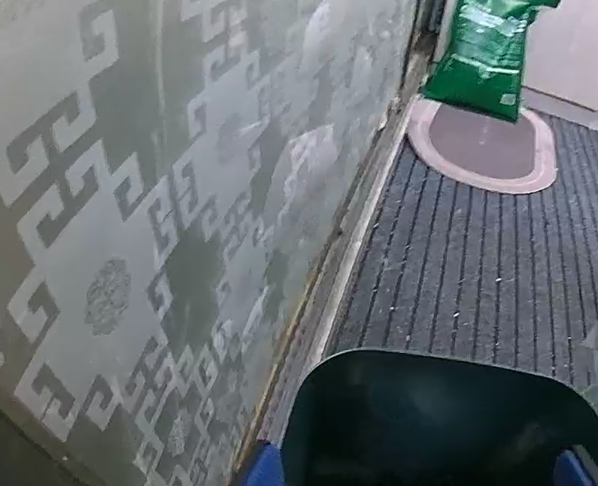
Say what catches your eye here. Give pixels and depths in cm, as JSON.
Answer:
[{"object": "oval mat", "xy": [480, 147], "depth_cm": 104.4}, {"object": "striped grey runner", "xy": [495, 283], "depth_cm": 72.6}, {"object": "teal bin", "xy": [344, 403], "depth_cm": 32.5}, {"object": "green sack", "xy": [487, 42], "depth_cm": 108.8}]

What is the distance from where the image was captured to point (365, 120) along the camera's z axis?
2.099 feet

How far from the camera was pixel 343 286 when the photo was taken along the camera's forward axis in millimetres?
654

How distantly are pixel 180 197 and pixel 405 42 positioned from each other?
71.8cm

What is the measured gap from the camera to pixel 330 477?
0.42 metres

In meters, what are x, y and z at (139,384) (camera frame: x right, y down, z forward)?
(-0.076, 0.060, 0.196)

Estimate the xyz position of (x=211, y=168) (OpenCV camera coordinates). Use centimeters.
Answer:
(-4.5, -3.8, 22.9)

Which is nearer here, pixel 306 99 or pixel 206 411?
pixel 206 411

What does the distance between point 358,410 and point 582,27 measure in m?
1.27

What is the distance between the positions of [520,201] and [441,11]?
0.73m

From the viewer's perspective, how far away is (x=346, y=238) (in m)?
0.63

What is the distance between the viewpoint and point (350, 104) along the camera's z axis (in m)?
0.51

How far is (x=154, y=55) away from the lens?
0.506 ft

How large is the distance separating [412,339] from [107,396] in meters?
0.54

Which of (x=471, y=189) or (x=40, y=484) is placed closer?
(x=40, y=484)

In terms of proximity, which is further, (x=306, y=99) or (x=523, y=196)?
(x=523, y=196)

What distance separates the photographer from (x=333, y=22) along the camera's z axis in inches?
13.67

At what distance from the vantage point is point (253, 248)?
0.32m
